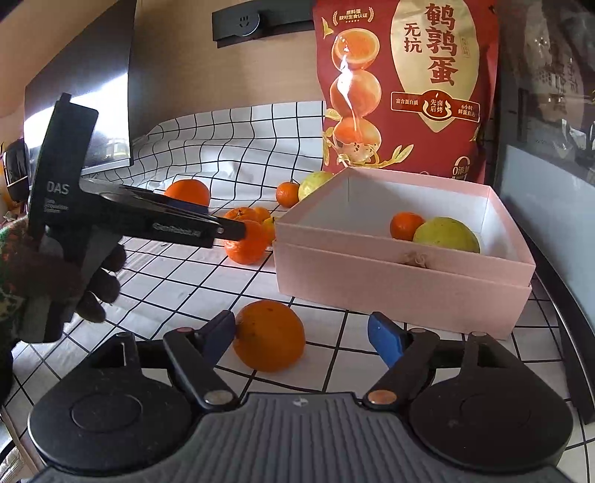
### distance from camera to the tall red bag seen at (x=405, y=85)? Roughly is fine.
Roughly 0.29 metres

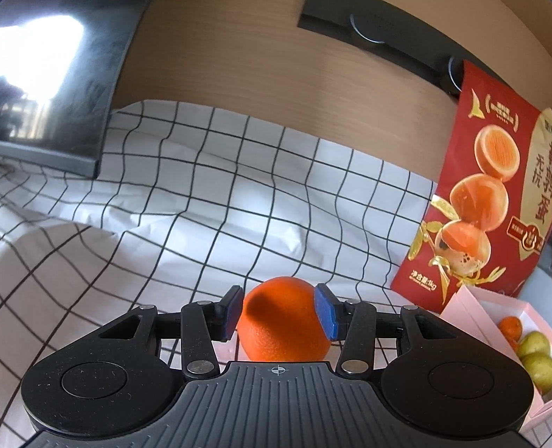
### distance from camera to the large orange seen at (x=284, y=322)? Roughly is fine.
Roughly 0.14 metres

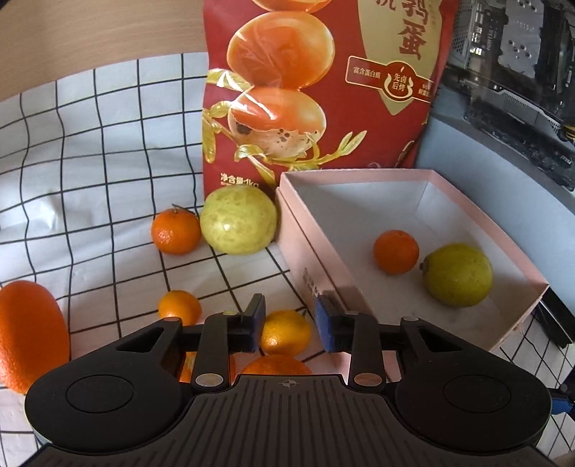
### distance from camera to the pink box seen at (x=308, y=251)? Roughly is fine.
Roughly 0.19 metres

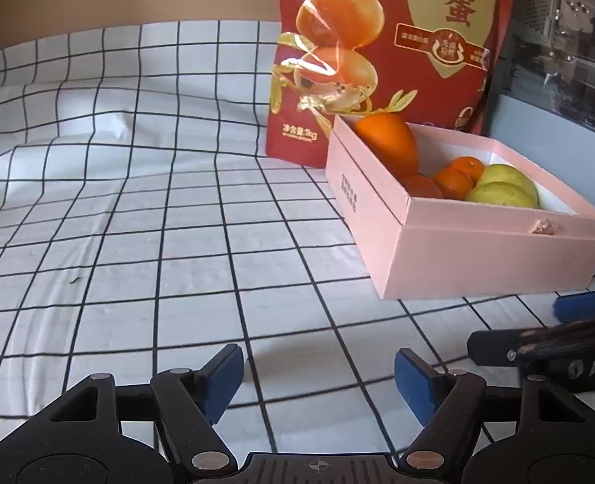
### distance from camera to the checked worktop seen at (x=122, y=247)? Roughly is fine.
Roughly 0.24 metres

